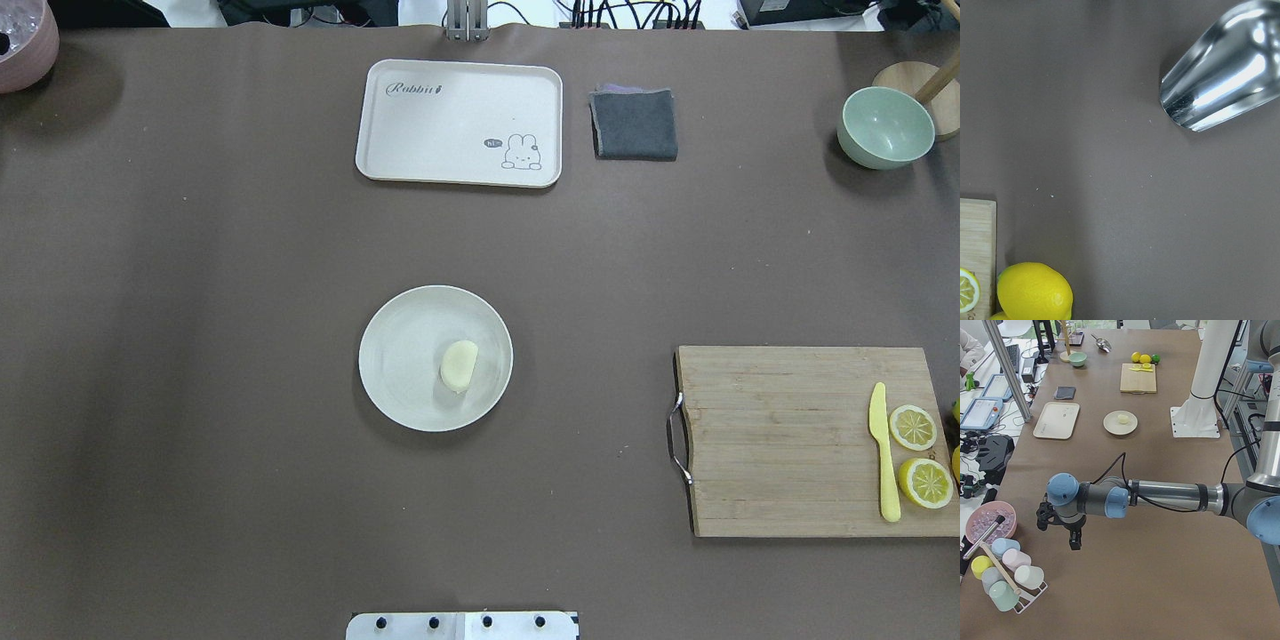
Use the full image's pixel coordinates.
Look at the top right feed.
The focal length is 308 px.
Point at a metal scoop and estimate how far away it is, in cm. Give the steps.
Location: (1238, 64)
Edge pixels: (1212, 25), (1279, 96)
Apparent size = √((1279 − 1212)² + (96 − 25)²) = 98 px
Physical size ≈ 9.8 cm
Depth = focal length × physical size ÷ apparent size = 308 × 9.8 ÷ 98 = 30.8 cm
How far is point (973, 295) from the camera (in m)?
0.365
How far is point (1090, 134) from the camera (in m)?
0.353
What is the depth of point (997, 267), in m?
0.380
